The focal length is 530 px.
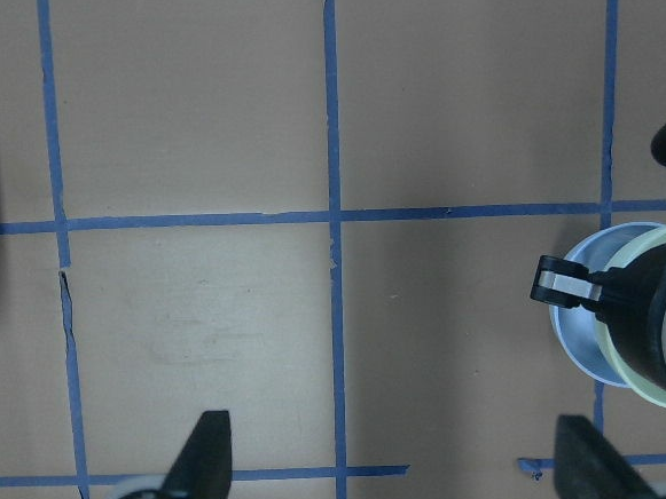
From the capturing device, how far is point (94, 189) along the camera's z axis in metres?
0.47

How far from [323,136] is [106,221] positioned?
208 mm

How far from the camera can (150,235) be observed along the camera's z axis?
0.48m

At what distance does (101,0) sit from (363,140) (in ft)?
0.83

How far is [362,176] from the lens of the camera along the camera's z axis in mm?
472

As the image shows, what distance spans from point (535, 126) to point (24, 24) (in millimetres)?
451

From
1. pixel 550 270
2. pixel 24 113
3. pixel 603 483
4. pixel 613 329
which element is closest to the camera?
pixel 603 483

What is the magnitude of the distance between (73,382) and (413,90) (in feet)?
1.33

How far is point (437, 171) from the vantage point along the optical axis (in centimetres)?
47.1

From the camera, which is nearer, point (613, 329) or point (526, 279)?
point (613, 329)

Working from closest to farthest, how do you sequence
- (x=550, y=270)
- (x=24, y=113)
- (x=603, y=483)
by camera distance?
(x=603, y=483) < (x=550, y=270) < (x=24, y=113)

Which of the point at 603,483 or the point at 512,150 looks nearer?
the point at 603,483

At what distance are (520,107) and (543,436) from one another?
30.4 centimetres

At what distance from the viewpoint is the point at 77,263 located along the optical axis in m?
0.48

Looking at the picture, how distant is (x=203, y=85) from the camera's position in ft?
1.52

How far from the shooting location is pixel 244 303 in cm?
48.3

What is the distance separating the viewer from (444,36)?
18.06 inches

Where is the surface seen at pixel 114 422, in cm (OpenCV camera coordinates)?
(-20.5, 16.3, 49.5)

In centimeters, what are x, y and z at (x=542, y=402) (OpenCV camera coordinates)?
(19.5, 14.3, 49.4)

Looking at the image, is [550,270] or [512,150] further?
[512,150]

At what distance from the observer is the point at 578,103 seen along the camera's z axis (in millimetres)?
465

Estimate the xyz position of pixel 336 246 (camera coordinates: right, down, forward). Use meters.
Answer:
(0.003, -0.003, 0.478)

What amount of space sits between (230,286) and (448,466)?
0.27 m
